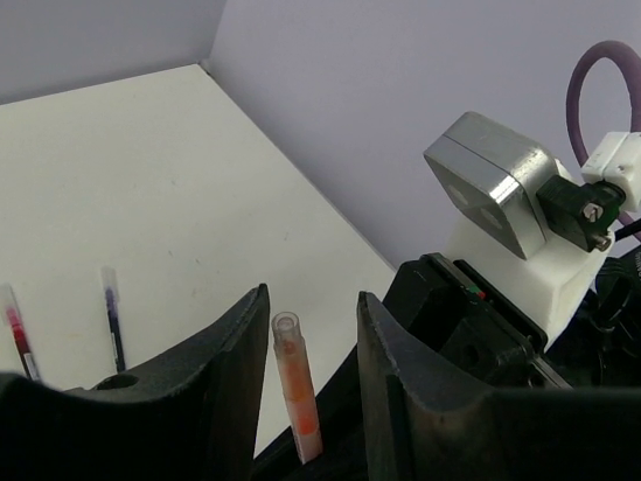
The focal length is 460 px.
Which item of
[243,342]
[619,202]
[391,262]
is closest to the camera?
[243,342]

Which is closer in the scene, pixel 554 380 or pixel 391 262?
pixel 554 380

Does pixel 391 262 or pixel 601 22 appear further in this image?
pixel 391 262

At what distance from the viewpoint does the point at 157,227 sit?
61.6cm

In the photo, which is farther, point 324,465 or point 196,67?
point 196,67

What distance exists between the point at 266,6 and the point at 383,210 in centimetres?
38.2

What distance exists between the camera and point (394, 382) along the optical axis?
76 millimetres

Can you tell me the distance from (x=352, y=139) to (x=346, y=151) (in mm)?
25

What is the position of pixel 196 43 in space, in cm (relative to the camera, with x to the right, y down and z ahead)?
(-21.6, -34.4, 80.4)

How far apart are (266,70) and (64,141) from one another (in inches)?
13.61

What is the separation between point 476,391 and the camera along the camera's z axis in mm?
70

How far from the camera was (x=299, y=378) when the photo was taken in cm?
14.9

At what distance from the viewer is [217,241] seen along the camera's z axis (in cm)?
64.8

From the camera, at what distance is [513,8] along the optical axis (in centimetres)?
53.9

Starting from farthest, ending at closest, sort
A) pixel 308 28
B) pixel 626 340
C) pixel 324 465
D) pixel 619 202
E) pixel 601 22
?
pixel 308 28 → pixel 601 22 → pixel 626 340 → pixel 324 465 → pixel 619 202

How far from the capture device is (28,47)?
0.582 meters

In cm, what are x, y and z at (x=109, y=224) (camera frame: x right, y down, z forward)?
(-26.9, -2.0, 58.7)

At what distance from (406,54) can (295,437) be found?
592 mm

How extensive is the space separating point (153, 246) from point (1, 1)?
0.318 m

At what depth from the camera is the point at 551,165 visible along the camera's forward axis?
0.450 ft

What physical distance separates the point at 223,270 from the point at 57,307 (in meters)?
0.201

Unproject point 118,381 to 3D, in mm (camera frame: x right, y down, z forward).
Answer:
(-33, 23, 76)

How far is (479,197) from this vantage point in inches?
5.85
